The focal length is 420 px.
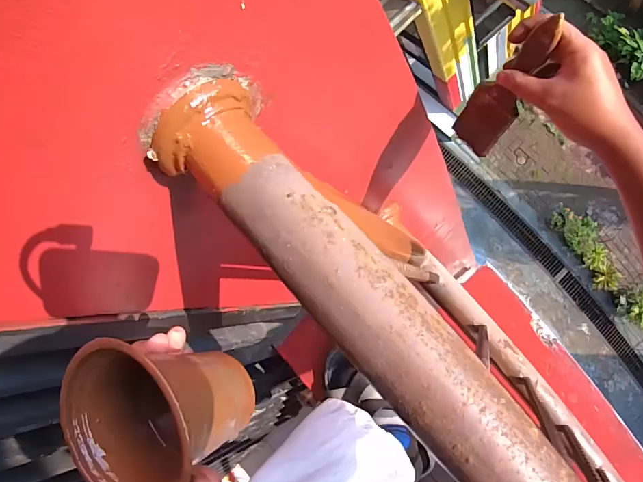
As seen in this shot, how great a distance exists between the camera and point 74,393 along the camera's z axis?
18.3 centimetres

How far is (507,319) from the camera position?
613mm

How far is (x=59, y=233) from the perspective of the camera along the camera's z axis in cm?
22.3

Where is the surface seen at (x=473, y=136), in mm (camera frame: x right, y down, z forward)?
(157, -113, 412)

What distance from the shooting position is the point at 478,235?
5.432m

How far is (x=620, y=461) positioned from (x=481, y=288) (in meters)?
0.402

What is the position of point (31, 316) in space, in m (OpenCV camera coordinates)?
(-0.209, 0.045, 0.247)

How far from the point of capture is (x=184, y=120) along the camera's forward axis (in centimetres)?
21.1

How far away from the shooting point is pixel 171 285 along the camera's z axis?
37.0cm

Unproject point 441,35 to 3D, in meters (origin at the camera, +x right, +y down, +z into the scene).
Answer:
(1.159, -2.099, 3.744)

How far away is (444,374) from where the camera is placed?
159 mm

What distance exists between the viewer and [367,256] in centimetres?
18.4

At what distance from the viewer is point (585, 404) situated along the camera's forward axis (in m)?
0.555
